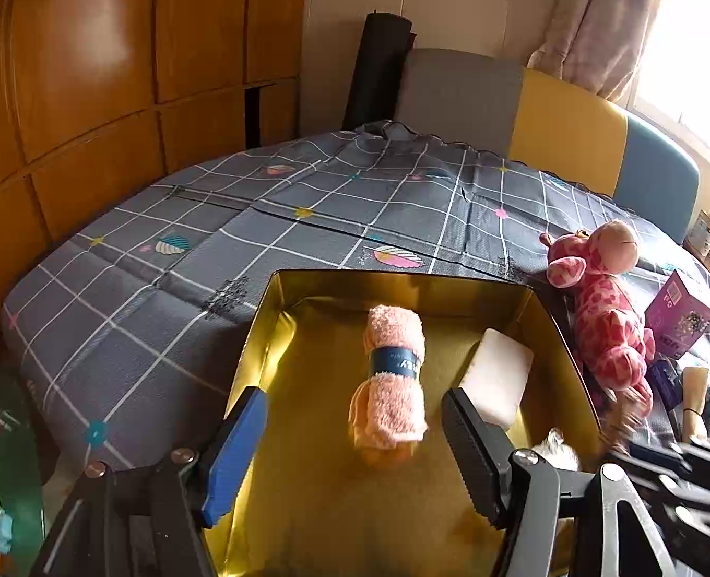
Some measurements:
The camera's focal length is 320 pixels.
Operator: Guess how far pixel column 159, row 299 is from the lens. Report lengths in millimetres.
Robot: ~330 millimetres
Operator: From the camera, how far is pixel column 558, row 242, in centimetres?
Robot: ~38.8 centimetres
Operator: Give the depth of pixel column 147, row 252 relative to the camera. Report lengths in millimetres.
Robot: ~400 millimetres
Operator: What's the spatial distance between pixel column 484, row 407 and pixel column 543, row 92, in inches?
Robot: ~38.5 inches
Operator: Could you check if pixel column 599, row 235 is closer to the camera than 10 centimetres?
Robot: no
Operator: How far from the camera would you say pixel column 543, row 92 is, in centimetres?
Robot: ~72.3 centimetres
